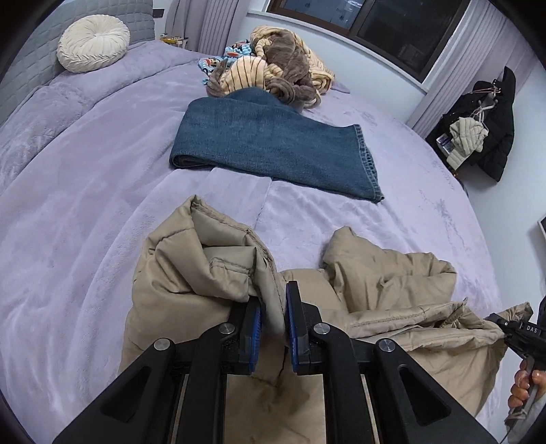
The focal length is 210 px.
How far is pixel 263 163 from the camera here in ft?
1.092

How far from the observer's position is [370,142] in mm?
583

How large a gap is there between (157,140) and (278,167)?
21.7 cm

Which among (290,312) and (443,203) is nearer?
(290,312)

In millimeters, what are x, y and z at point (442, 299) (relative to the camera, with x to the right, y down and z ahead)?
(249, 95, 231)

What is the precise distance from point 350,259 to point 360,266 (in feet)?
0.051

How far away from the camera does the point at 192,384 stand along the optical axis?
4.7 centimetres

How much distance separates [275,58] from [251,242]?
0.581 m

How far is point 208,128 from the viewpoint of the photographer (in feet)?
1.074

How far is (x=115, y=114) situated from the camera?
0.286 meters

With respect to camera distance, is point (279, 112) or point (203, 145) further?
point (279, 112)

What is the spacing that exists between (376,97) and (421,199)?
1204mm

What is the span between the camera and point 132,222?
8.31 inches

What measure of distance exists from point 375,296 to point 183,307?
0.215 meters

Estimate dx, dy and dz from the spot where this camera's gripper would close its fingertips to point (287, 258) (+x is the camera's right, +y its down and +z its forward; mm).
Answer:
(17, -4, 144)

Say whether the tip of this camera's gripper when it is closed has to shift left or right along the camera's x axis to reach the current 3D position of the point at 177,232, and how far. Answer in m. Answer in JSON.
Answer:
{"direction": "left", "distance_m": 0.051}

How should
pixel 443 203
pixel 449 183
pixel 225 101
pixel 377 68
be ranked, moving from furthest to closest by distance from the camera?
pixel 377 68, pixel 449 183, pixel 443 203, pixel 225 101

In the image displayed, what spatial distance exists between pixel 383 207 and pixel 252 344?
1.393 ft

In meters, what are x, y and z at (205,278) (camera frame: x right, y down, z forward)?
(-0.032, 0.020, 0.093)

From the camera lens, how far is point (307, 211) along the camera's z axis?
32.8 centimetres

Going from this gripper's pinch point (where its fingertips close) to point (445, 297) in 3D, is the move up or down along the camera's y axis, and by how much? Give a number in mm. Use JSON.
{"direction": "down", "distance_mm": 60}

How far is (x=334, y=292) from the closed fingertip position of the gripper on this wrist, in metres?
0.133

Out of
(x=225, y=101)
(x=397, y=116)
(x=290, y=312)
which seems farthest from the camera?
(x=397, y=116)

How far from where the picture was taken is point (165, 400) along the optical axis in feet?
0.141

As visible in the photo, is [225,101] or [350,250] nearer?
[350,250]

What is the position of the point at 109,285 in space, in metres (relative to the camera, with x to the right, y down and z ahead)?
(-0.173, 0.053, 0.167)

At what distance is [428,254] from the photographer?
11.64 inches
